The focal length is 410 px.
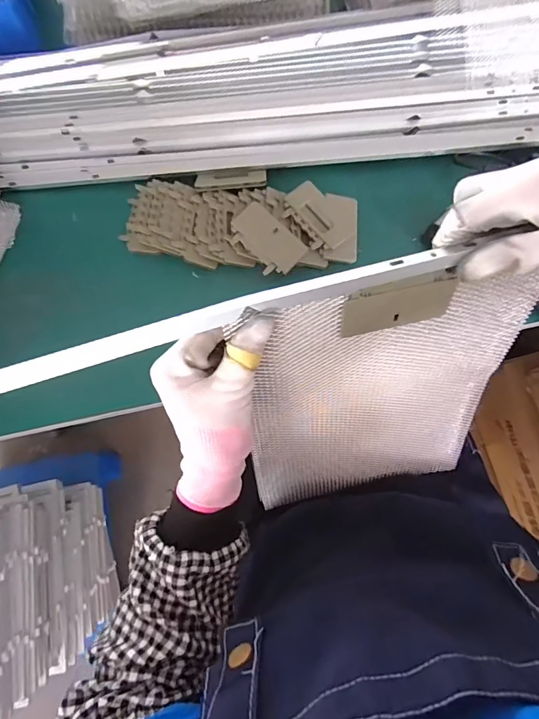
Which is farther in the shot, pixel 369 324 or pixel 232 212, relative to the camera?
pixel 232 212

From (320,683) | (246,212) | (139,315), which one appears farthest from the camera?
(139,315)

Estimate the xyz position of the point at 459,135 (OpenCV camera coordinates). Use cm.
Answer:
(22.9, -27.1, 48.0)

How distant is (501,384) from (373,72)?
1.871 feet

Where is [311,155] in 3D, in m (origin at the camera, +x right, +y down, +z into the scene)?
(0.053, -0.254, 0.501)

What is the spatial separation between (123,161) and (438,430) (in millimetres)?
510

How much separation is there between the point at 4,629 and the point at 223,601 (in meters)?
0.44

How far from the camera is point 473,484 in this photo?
0.51 meters

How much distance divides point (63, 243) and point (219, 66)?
11.31 inches

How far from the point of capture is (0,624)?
572mm

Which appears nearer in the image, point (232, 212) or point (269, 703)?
point (269, 703)

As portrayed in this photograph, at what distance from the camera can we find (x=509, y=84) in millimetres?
468

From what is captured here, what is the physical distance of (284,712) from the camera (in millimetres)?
214

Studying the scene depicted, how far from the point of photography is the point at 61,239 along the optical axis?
0.53 metres

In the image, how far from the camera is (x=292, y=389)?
466 millimetres

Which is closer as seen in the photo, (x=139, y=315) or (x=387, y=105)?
(x=387, y=105)

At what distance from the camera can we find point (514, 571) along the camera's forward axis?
0.834 feet

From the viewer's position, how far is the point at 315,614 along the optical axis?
26.5 centimetres

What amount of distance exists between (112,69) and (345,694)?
1.974ft

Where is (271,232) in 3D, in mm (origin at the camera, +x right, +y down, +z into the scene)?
(3, -146, 466)

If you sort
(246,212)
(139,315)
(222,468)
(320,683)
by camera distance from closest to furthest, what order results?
1. (320,683)
2. (222,468)
3. (246,212)
4. (139,315)

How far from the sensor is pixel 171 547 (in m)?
0.30
